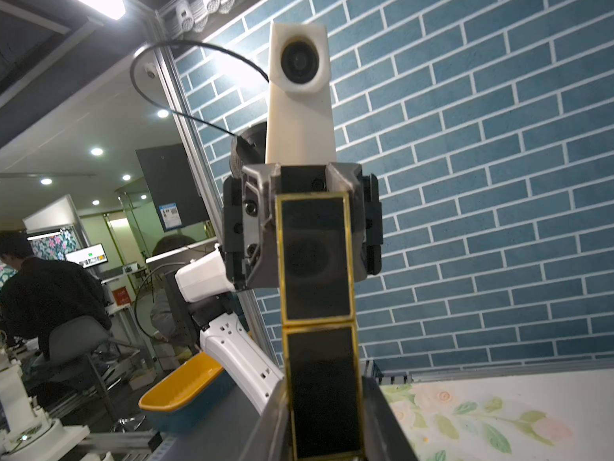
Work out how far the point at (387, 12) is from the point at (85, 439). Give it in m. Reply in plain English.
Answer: The real-world distance between the point at (387, 12) and the point at (85, 439) is approximately 1.203 m.
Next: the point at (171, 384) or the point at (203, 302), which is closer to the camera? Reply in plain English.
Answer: The nearer to the camera, of the point at (171, 384) and the point at (203, 302), is the point at (203, 302).
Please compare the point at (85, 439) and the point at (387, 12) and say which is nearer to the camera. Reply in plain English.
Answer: When the point at (85, 439) and the point at (387, 12) are compared by distance to the camera, the closer is the point at (387, 12).
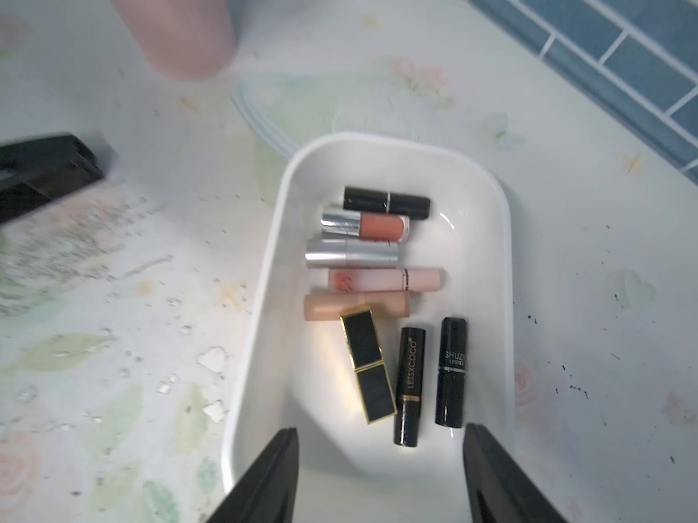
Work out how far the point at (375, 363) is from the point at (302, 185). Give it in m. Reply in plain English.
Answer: The real-world distance between the point at (375, 363) and the point at (302, 185) is approximately 0.138 m.
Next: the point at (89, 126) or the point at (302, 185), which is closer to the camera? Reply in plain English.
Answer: The nearer to the camera, of the point at (89, 126) and the point at (302, 185), is the point at (302, 185).
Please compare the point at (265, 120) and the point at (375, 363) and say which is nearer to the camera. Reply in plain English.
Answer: When the point at (265, 120) and the point at (375, 363) are compared by distance to the camera, the closer is the point at (375, 363).
